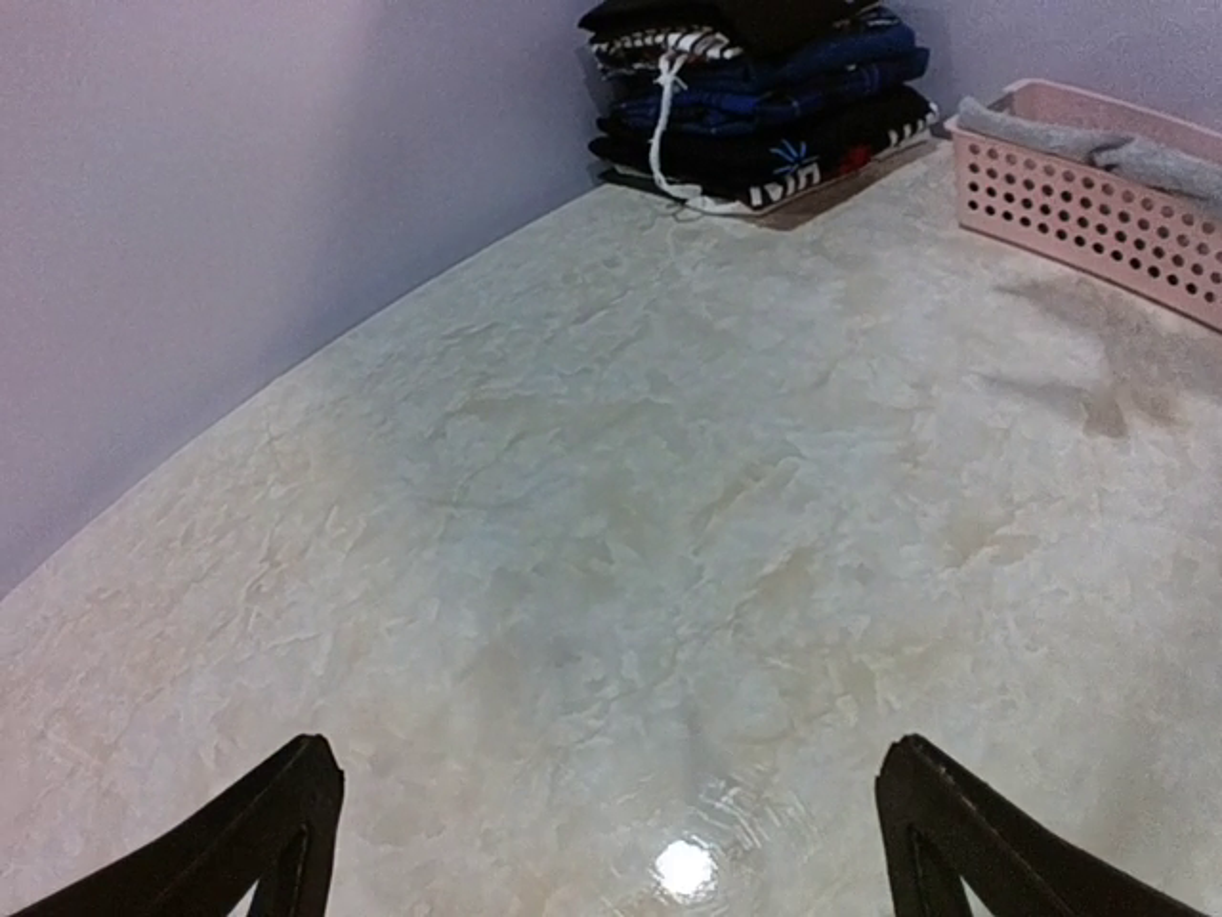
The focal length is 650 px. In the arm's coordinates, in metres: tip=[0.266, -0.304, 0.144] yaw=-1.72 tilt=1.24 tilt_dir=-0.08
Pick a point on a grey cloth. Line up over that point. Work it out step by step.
Grey cloth: pixel (1131, 157)
Where the gripper would land: (690, 891)
Offset right in the picture ≈ 0.320 m
Offset up in the picture ≈ 0.299 m
Picture right, in the arm's axes = (cos(yaw), sin(yaw)) = (cos(-1.72), sin(-1.72)) = (-0.149, -0.989)
Picture up, in the arm's axes = (-sin(yaw), cos(yaw)) = (0.989, -0.149)
Move = offset right * picture right + offset up * picture up = 0.320 * (-0.149, -0.989) + 0.299 * (0.989, -0.149) = (0.248, -0.361) m
Goal = tip + move = (0.266, -0.304) + (0.248, -0.361) = (0.514, -0.665) m
Length of the move = sqrt(0.248^2 + (-0.361)^2) = 0.438 m
Lined up before the move (within 0.02 m)? 0.438 >= 0.02, so no
